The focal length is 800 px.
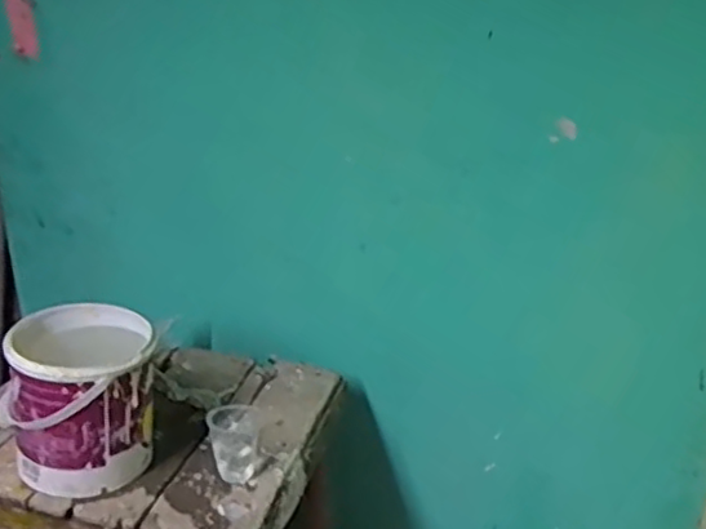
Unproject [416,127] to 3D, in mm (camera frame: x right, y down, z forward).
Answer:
(103, -223, 1298)

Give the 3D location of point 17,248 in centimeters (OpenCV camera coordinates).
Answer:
(-69.4, -3.3, 166.7)

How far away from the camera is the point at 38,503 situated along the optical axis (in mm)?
1023

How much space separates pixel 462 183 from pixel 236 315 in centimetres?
73.7

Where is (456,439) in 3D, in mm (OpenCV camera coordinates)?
(179, 303, 1385)

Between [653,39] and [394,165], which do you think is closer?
[653,39]

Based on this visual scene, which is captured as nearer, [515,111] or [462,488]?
[515,111]

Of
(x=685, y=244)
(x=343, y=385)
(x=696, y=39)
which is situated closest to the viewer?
(x=696, y=39)

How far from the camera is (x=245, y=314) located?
1.807 metres

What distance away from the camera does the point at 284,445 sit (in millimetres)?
1133

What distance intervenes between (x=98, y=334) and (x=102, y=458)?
179 mm

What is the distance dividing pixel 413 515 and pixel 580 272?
0.605m

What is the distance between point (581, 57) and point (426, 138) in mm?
291

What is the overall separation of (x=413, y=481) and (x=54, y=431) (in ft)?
2.349

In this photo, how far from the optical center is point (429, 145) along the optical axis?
128.8cm

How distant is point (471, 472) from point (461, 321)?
279mm

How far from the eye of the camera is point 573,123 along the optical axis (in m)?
1.120

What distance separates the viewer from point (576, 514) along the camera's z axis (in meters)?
1.327

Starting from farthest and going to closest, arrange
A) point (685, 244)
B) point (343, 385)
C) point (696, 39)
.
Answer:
point (343, 385) > point (685, 244) > point (696, 39)

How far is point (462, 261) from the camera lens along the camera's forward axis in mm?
1299

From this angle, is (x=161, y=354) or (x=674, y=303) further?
(x=161, y=354)

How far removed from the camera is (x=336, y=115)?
1546 millimetres

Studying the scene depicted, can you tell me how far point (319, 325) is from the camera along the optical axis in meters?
1.790
